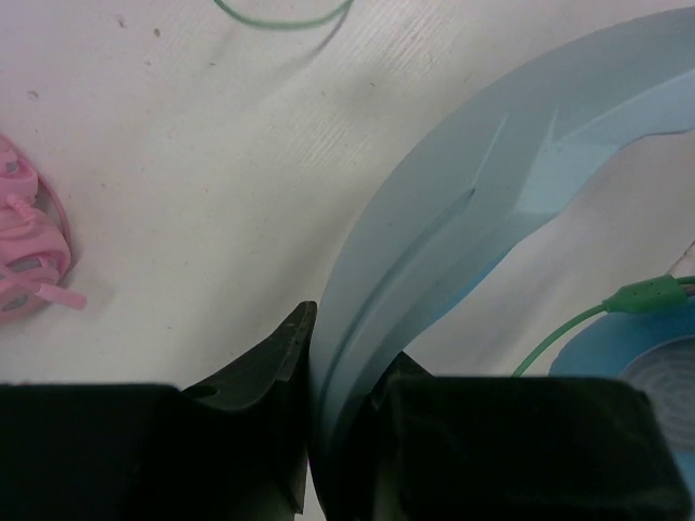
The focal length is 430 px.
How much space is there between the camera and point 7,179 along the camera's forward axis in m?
0.278

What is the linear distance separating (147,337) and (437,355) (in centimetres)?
26.3

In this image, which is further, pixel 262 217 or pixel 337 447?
pixel 262 217

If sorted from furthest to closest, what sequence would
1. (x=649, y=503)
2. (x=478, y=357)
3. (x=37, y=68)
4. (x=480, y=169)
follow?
(x=478, y=357)
(x=37, y=68)
(x=480, y=169)
(x=649, y=503)

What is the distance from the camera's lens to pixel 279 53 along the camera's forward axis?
33.8cm

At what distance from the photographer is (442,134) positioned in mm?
87

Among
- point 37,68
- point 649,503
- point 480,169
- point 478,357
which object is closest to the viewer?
point 649,503

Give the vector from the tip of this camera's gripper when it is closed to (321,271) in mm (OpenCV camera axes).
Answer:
(-19, -11, 225)

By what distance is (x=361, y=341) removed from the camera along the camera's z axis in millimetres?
80

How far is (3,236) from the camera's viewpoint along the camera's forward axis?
268mm

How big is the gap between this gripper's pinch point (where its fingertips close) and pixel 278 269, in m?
0.229

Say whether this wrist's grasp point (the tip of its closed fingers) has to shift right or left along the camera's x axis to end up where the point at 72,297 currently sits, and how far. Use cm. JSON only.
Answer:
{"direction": "left", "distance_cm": 18.4}

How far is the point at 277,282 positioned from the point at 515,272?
21.8 cm

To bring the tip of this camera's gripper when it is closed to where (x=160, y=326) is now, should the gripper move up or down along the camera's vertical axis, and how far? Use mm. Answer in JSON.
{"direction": "down", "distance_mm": 36}

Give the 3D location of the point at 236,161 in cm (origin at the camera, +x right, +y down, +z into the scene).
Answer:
(-9.5, -8.7, 35.0)

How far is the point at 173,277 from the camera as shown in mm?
363

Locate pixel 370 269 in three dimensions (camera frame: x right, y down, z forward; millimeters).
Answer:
(4, 1, 82)

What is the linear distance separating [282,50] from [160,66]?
0.319 feet

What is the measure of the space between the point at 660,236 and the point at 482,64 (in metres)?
0.237

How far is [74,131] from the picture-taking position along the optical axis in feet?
1.096

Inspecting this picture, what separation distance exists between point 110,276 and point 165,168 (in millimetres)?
104

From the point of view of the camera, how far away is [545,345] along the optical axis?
0.408 metres

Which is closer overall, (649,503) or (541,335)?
(649,503)

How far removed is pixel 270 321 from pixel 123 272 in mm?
132

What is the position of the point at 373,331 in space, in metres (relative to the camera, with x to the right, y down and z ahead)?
(0.004, 0.012, 0.079)

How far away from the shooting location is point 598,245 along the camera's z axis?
0.395 m
